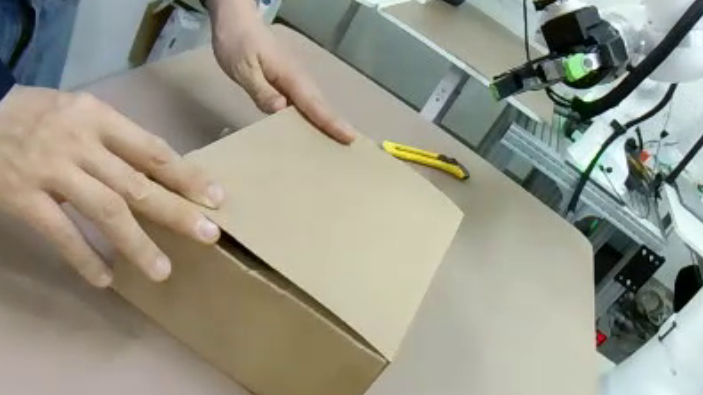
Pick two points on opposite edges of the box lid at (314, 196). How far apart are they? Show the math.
Physical size ≈ 17.9 cm
Edge pixels: (234, 133), (427, 285)
Apparent size = √((427 − 234)² + (285 − 133)²) = 246 px
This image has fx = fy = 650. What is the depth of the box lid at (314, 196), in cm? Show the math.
Depth = focal length × physical size / apparent size = 650 × 17.9 / 246 = 47.3 cm
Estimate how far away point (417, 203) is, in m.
0.530
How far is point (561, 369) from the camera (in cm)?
64.4
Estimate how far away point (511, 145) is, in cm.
174.1
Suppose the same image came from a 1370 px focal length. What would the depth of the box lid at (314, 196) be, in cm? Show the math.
Depth = focal length × physical size / apparent size = 1370 × 17.9 / 246 = 99.7 cm
